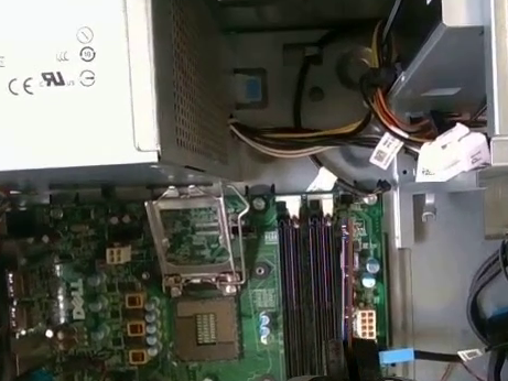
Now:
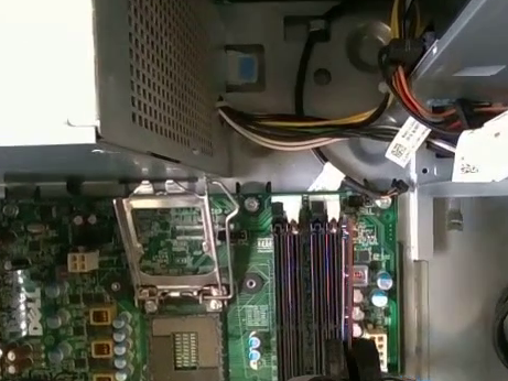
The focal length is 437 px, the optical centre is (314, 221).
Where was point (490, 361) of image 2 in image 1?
[465, 332]
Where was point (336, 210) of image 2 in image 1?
[330, 207]
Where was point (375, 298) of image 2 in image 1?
[365, 281]
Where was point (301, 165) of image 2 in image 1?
[300, 169]
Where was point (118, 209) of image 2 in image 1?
[149, 211]
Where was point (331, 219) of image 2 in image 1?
[326, 214]
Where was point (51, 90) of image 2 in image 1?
[127, 127]
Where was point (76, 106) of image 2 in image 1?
[144, 137]
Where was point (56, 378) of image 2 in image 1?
[97, 354]
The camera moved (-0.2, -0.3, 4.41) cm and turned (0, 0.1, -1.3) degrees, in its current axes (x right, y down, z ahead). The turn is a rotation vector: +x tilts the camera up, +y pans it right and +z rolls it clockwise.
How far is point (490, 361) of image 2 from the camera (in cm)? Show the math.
Match in image 1: (465, 332)
Lens distortion: small
With the camera's turn undone = (465, 332) rotated by (0, -0.1, 1.3) degrees = (462, 335)
Parallax in x = 462 - 490 = -28 px
Pixels from centre = 462 - 314 = 148 px
Depth = (focal length · move right - pixels from centre · move ahead) / parallax = (437 · (-0.2) - 148 · 4.41) / (-28) = (-87.4 - 652.68) / (-28) = -740.08 / (-28) = 26.4 cm
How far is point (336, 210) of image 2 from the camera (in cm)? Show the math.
Match in image 1: (330, 207)
Lens distortion: small
With the camera's turn undone = (330, 207) rotated by (0, -0.1, 1.3) degrees = (330, 207)
Parallax in x = 330 - 336 = -6 px, too small to triangulate
Depth ≈ 22.8 cm
